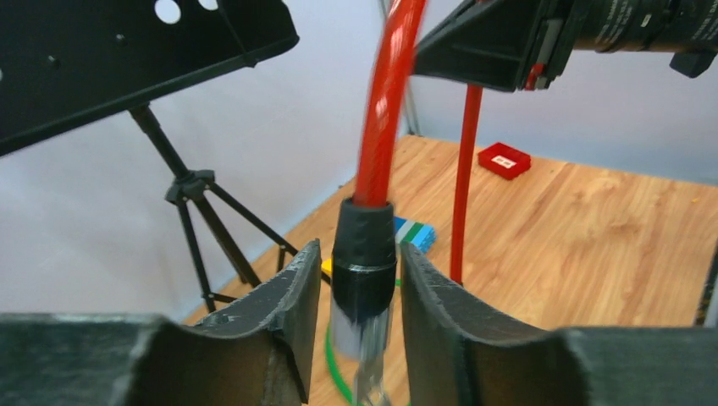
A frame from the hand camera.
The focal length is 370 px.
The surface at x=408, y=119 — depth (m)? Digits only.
1.069
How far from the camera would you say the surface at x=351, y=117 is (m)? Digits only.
0.924
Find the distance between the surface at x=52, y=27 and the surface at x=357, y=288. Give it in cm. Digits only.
40.8
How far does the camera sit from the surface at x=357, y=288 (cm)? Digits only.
11.9
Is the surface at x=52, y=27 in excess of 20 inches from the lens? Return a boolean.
false
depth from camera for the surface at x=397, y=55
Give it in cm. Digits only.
10.3
